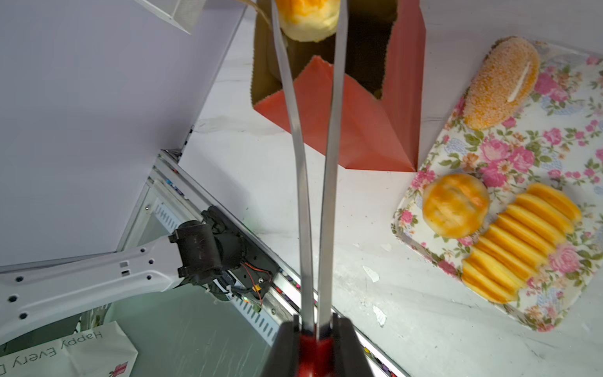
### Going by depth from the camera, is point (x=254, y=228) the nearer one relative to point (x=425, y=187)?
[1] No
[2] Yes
1

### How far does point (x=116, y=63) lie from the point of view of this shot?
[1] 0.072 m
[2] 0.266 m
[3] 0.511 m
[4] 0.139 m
3

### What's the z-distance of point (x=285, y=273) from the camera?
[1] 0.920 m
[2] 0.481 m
2

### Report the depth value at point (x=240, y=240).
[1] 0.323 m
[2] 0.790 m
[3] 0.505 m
3

